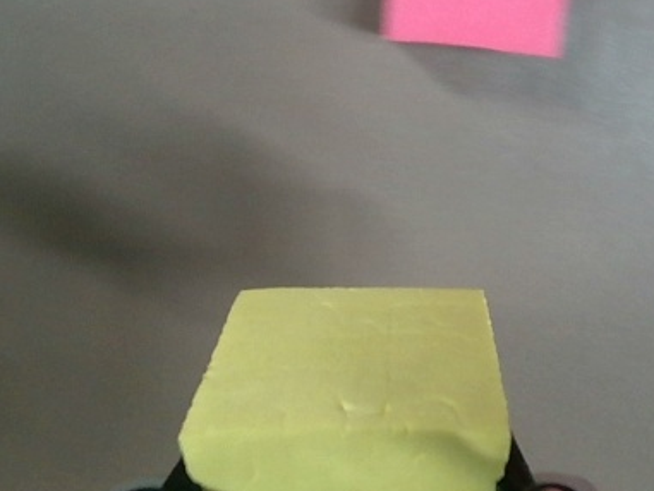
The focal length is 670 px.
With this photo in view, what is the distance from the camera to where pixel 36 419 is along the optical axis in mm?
343

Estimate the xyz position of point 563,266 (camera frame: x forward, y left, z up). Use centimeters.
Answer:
(29.9, -10.9, -1.0)

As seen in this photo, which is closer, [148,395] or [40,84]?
[40,84]

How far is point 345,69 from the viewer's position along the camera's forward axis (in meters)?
0.280

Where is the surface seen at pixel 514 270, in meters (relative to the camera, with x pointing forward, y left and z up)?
(0.301, -0.086, -0.011)

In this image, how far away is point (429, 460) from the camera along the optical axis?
118 mm

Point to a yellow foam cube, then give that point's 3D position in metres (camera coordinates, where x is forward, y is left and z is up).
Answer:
[345,411], at (0.122, -0.004, -0.030)

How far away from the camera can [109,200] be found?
0.305 metres

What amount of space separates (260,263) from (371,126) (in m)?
0.081

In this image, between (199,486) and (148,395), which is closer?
(199,486)

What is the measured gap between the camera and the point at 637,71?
0.269 metres

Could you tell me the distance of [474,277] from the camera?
0.996 feet

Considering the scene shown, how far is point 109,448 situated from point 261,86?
19.3 cm

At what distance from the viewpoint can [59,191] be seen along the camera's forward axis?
1.000 ft

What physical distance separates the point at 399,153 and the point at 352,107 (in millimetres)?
29

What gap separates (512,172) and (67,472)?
261 mm

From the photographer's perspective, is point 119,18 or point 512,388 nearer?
point 119,18

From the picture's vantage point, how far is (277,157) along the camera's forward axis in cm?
29.4
